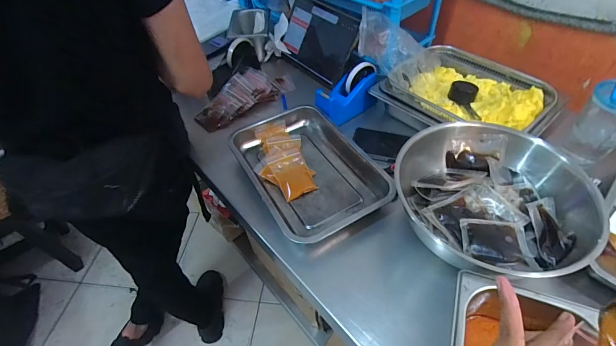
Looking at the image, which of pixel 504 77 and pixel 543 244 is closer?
pixel 543 244

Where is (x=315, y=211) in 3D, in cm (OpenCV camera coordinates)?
(1.3, 7.0, 57.7)

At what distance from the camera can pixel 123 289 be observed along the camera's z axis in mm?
1360

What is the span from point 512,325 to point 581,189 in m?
0.339

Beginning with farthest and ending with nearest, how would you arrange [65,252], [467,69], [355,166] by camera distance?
[65,252] → [467,69] → [355,166]

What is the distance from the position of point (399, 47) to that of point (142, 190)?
571 mm

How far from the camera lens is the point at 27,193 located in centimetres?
47.8

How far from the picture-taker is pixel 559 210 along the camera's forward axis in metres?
0.479

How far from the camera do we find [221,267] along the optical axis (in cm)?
147.5

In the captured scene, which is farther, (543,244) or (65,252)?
(65,252)

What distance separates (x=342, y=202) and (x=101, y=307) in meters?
1.225

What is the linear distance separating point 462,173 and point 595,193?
0.169 m

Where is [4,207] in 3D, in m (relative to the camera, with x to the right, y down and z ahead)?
(-0.991, 0.115, 1.058)

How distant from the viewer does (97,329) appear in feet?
4.021

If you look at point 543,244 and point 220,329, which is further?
point 220,329

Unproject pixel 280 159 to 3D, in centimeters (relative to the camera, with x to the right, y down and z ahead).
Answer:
(-5.5, -2.8, 63.9)

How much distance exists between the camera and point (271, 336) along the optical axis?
1196 millimetres

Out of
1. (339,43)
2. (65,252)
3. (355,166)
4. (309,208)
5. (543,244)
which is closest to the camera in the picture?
(543,244)

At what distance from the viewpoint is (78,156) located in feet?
1.616

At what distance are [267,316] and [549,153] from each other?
42.78 inches

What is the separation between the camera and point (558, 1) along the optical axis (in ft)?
2.193

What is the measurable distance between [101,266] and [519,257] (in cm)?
157.2

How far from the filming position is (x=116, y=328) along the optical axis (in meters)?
1.239
